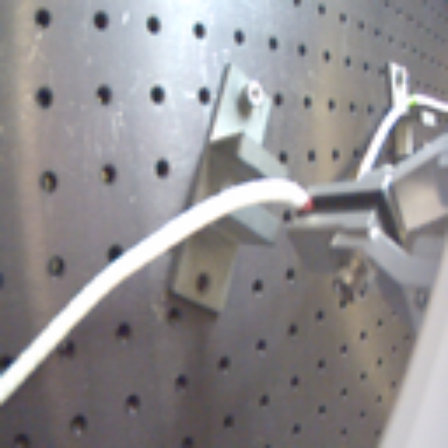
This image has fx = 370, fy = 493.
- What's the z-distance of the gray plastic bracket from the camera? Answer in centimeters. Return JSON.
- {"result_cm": 15}
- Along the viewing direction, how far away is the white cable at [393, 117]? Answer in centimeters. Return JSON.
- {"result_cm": 27}
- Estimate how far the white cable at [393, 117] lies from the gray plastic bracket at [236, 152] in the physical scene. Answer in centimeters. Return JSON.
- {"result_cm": 18}
